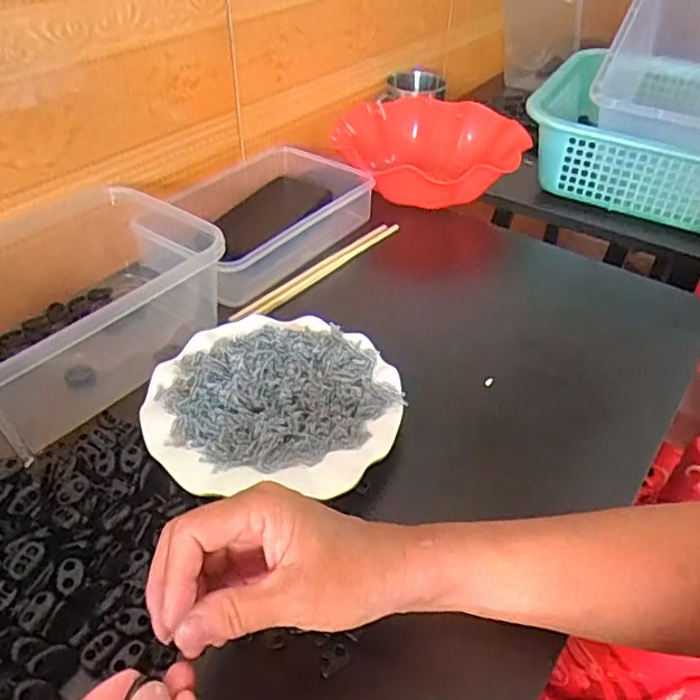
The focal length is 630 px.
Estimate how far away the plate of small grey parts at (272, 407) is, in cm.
47.3
